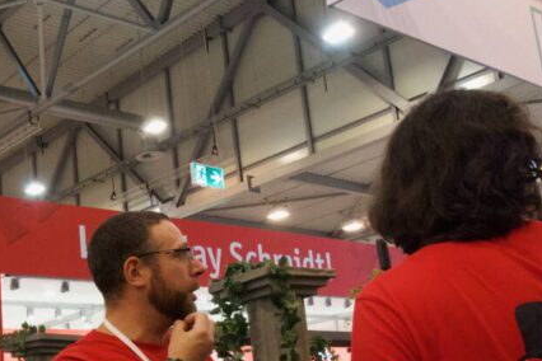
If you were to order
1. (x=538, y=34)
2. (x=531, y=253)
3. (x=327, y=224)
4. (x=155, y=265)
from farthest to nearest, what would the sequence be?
(x=327, y=224) > (x=538, y=34) > (x=155, y=265) > (x=531, y=253)

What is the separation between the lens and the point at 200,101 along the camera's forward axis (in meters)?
14.1

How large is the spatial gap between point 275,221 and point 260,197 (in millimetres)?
1664

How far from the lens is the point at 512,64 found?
394 cm

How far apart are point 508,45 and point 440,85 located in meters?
7.29

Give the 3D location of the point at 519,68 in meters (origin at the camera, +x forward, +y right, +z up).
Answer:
(3.98, 1.12, 0.51)

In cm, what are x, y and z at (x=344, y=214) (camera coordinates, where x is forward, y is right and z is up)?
(1626, 138, -67)

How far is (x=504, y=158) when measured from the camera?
1.45 m

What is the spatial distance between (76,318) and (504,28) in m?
12.7

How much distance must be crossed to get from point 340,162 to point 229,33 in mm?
2820

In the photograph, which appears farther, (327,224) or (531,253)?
(327,224)

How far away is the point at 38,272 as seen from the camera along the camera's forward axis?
8.44 meters

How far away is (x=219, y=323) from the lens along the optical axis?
16.4 feet

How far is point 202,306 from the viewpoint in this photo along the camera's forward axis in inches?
524

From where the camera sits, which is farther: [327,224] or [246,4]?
[327,224]

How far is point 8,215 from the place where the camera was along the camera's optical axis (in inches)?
332

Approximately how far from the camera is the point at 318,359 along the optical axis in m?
5.46

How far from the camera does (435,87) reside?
1157 cm

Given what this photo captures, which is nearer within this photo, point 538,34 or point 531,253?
point 531,253

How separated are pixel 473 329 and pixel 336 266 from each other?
34.1 feet

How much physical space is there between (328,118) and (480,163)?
448 inches

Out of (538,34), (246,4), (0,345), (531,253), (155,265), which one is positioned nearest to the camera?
(531,253)

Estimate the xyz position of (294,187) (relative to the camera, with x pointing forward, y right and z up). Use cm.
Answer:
(1429, 37, -13)
